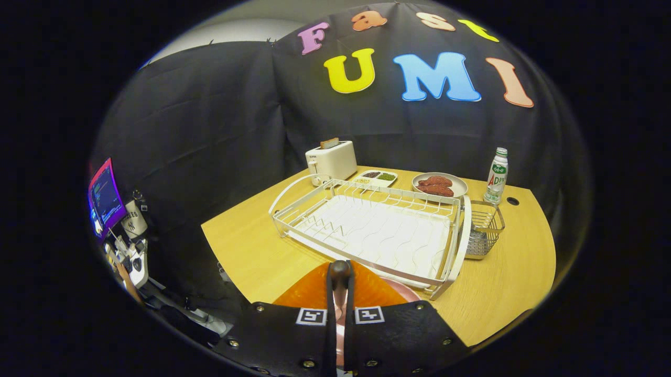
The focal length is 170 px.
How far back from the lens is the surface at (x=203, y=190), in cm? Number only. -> 75.2
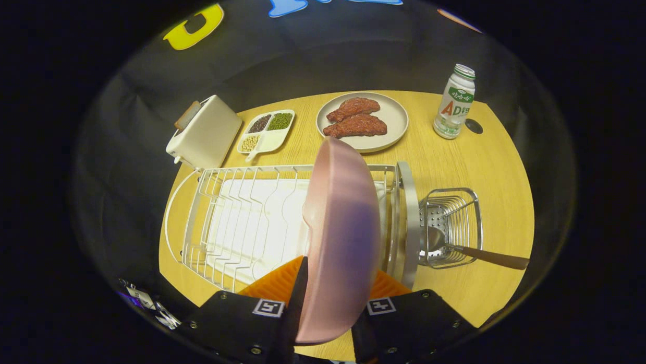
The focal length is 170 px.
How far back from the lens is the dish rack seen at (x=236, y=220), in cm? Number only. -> 32.5
